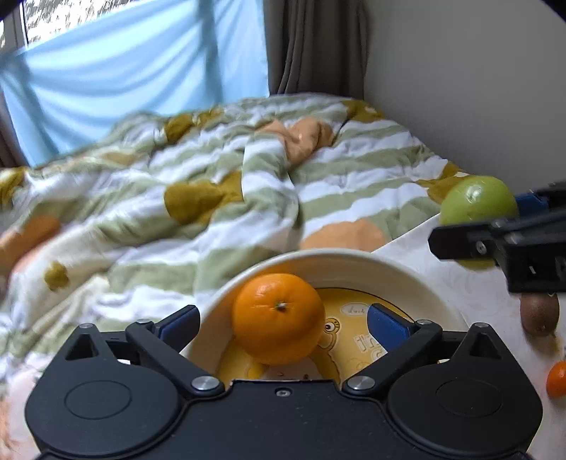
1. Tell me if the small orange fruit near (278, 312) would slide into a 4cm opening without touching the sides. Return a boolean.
false
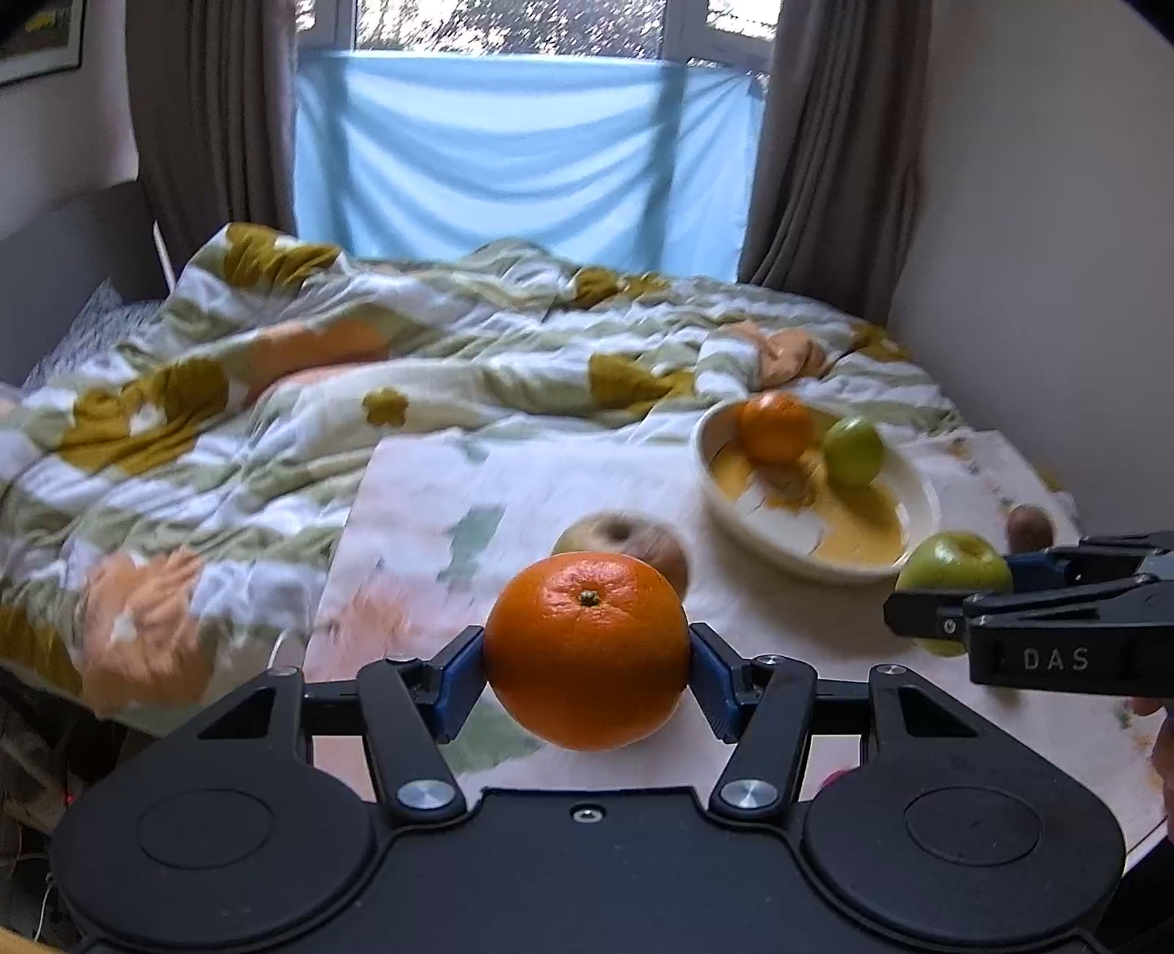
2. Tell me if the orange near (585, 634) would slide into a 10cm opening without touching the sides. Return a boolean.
true
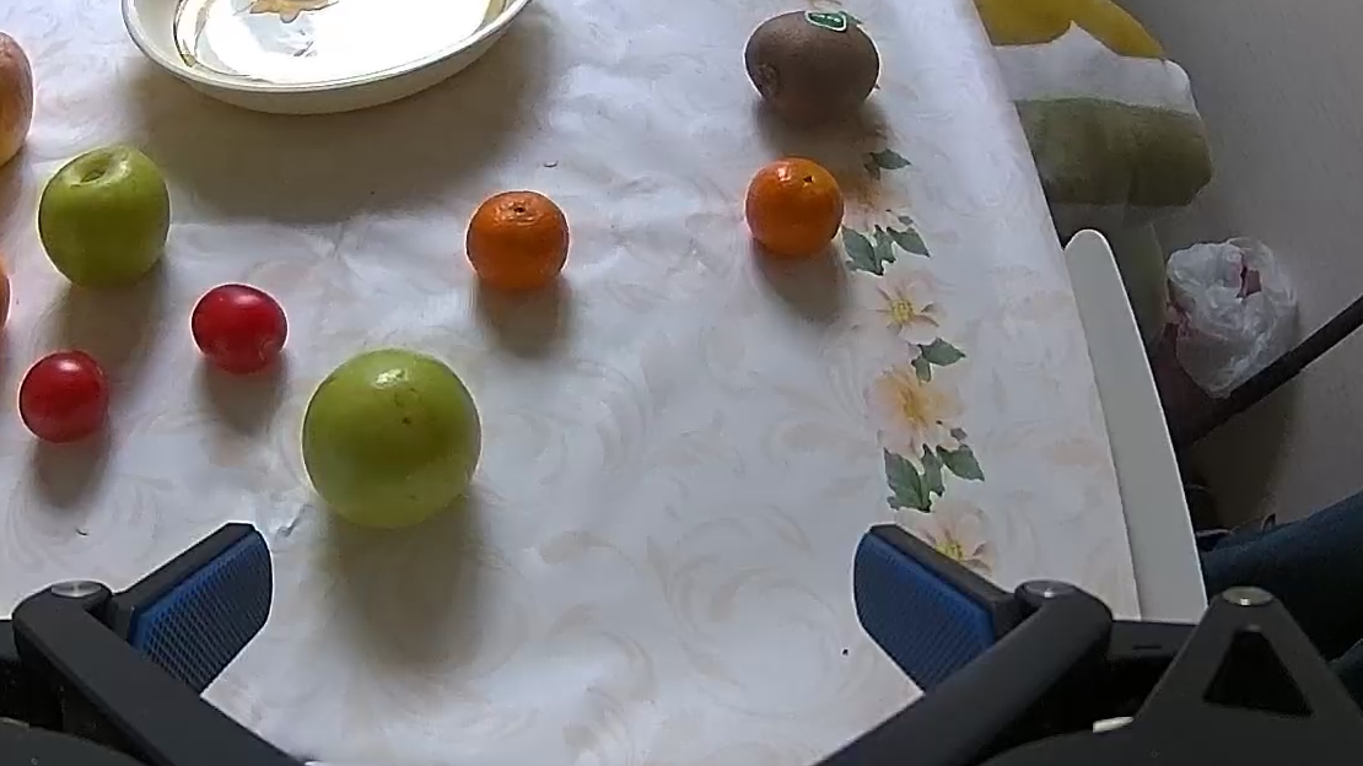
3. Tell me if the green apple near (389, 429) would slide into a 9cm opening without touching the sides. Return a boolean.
true
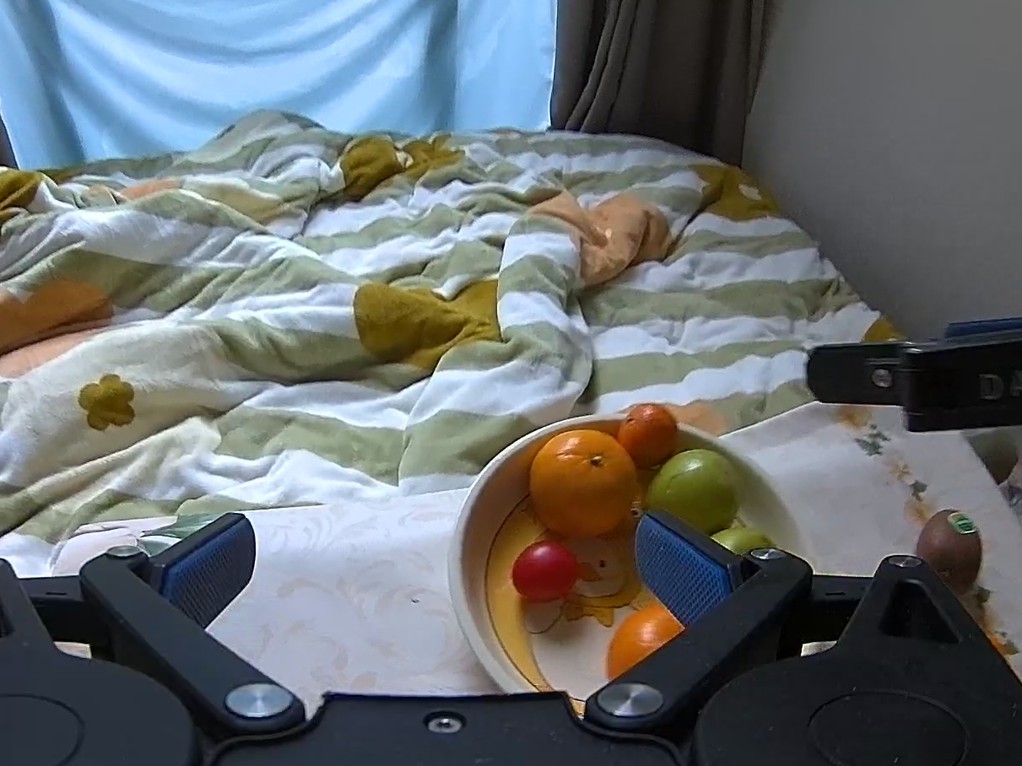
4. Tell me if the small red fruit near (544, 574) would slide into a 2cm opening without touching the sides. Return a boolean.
false
